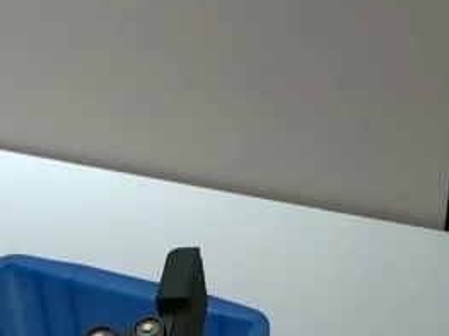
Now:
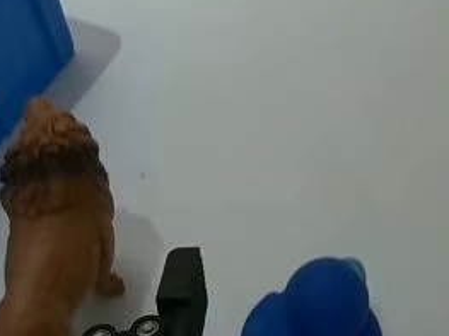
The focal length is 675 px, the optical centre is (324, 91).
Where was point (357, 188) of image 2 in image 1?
out of view
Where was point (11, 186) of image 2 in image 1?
out of view
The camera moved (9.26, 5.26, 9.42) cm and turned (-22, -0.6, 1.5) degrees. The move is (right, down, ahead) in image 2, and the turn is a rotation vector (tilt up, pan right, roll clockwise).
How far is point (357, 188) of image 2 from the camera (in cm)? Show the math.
Match in image 1: out of view, so can't triangulate
Depth by eye ≈ 28.2 cm
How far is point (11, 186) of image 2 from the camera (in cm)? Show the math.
Match in image 1: out of view, so can't triangulate
Depth by eye ≈ 21.0 cm
